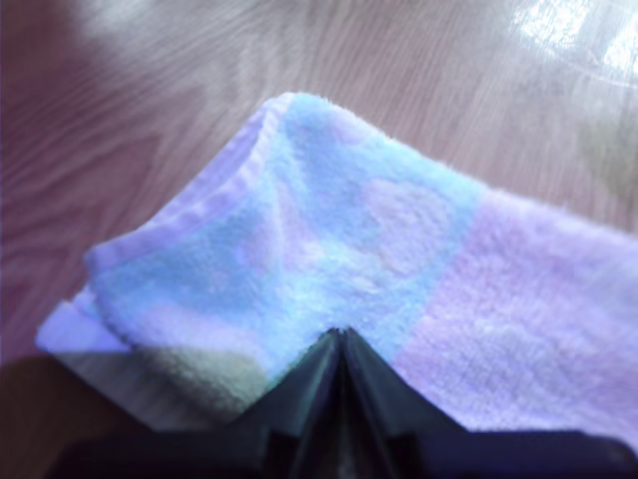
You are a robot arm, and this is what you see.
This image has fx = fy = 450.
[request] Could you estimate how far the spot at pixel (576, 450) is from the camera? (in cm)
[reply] About 5.4cm.
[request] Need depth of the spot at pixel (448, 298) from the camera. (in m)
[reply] About 0.144m.
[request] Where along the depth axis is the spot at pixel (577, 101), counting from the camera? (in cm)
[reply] About 23.0cm.
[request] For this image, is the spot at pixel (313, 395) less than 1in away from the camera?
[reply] No.
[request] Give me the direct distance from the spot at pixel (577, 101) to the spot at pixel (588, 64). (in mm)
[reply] About 39mm.
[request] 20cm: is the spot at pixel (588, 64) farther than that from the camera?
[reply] Yes.
